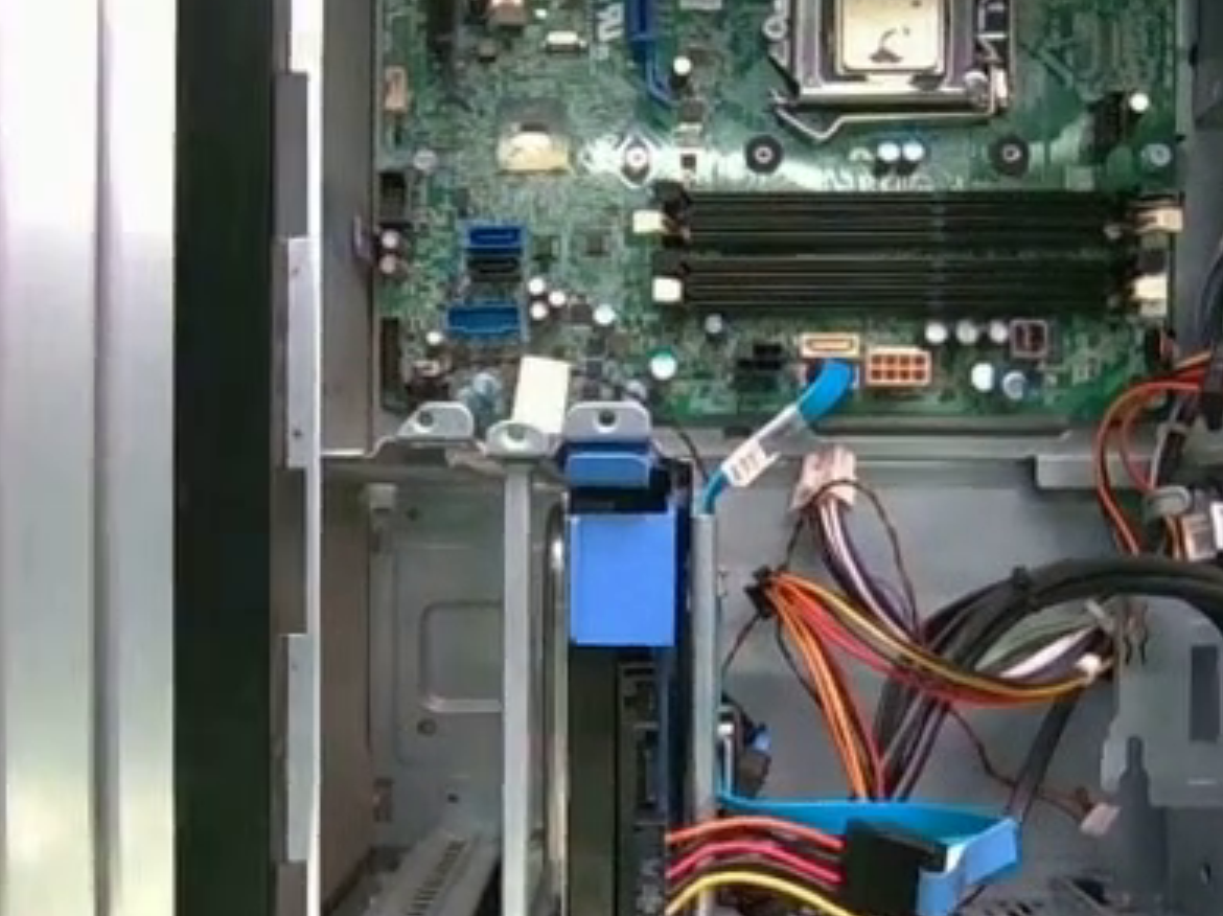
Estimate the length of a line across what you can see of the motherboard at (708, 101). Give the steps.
Actual size ≈ 24.6 cm
Opposite edges: (381, 101), (1174, 101)
Apparent size = 1174 - 381 = 793 px
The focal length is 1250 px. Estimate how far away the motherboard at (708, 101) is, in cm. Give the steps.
Distance = focal length · actual size / apparent size = 1250 · 24.6 / 793 = 38.8 cm
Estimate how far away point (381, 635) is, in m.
0.409
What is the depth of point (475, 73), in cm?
39.2
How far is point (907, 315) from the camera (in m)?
0.381
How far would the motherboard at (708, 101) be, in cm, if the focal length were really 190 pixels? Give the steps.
Distance = focal length · actual size / apparent size = 190 · 24.6 / 793 = 5.9 cm
